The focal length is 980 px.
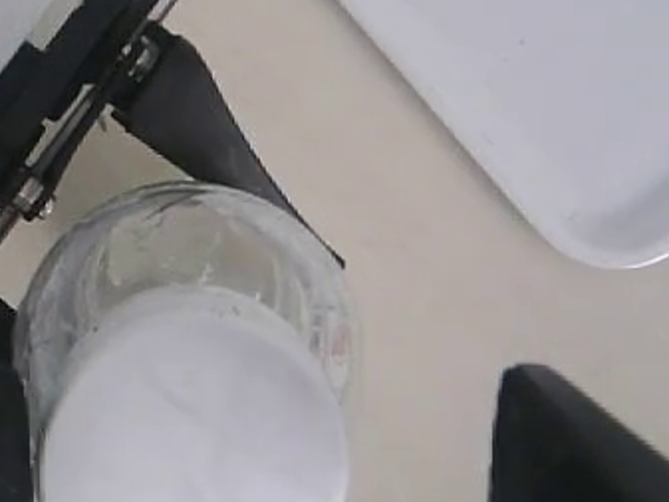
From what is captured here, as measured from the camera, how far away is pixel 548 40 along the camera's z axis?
1.153 feet

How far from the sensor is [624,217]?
35.4 centimetres

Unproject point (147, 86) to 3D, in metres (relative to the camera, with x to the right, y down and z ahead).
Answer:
(-0.042, -0.037, 0.214)

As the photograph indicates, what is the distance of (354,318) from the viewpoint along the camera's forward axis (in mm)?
354

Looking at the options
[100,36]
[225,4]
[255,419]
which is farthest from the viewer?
[225,4]

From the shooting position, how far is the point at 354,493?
1.162ft

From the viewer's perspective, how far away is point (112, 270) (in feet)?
0.553

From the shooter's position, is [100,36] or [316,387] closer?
[316,387]

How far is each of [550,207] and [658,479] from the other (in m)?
0.266

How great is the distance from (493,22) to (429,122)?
4.2cm

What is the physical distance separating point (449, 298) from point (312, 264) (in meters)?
0.170

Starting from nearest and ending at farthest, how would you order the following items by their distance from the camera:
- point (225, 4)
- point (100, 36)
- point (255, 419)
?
point (255, 419) → point (100, 36) → point (225, 4)

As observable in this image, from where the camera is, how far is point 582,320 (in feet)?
1.164

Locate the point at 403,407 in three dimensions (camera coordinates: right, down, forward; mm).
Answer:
(24, 55, 355)

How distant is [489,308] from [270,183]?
14.2 cm

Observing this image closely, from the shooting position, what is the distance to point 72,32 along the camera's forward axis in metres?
0.210

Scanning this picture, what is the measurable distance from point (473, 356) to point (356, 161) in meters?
0.080

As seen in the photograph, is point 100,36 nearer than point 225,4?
Yes

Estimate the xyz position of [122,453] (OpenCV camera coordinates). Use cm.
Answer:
(-2.7, 2.6, 12.7)

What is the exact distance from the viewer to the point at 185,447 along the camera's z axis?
0.416ft

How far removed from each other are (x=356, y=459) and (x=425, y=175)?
0.103 meters

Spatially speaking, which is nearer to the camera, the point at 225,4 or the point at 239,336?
the point at 239,336

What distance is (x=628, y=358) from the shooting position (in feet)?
1.165
